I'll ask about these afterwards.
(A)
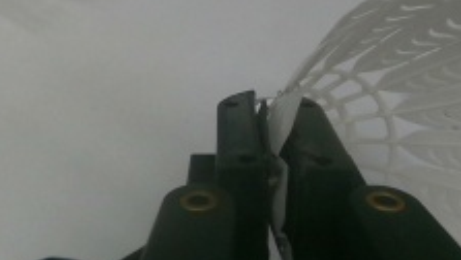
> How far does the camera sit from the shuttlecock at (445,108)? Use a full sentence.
The distance from the camera to the shuttlecock at (445,108) is 15.1cm.
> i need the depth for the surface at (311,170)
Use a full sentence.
In this image, the depth of the surface at (311,170) is roughly 7.8cm.
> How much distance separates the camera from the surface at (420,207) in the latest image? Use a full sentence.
The distance from the camera to the surface at (420,207) in the latest image is 7.1cm.
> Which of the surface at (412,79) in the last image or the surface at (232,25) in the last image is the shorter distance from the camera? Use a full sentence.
Comparing the surface at (412,79) in the last image with the surface at (232,25) in the last image, the nearer to the camera is the surface at (412,79) in the last image.
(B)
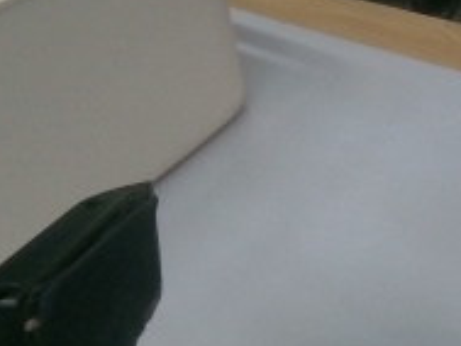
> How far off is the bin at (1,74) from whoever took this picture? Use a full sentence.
The z-distance from the camera to the bin at (1,74) is 25.5cm.
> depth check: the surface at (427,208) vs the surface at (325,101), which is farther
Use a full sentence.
Of the surface at (427,208) and the surface at (325,101), the camera is farther from the surface at (325,101).
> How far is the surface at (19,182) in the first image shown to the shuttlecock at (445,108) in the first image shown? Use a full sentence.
The vector from the surface at (19,182) in the first image shown to the shuttlecock at (445,108) in the first image shown has a length of 15.3cm.
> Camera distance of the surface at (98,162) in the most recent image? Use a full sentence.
The surface at (98,162) in the most recent image has a depth from the camera of 31.3cm.
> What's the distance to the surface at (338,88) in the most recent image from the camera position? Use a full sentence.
Measured from the camera, the surface at (338,88) in the most recent image is 39.4cm away.
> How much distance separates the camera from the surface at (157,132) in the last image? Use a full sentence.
Measured from the camera, the surface at (157,132) in the last image is 33.5cm away.
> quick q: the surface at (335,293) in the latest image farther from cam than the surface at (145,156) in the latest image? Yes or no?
no
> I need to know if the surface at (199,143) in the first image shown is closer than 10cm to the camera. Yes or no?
no
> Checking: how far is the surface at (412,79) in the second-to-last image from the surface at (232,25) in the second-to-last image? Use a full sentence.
distance from the surface at (412,79) in the second-to-last image to the surface at (232,25) in the second-to-last image is roughly 9.5cm
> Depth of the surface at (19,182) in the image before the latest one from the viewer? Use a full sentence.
The depth at the surface at (19,182) in the image before the latest one is 16.5cm.
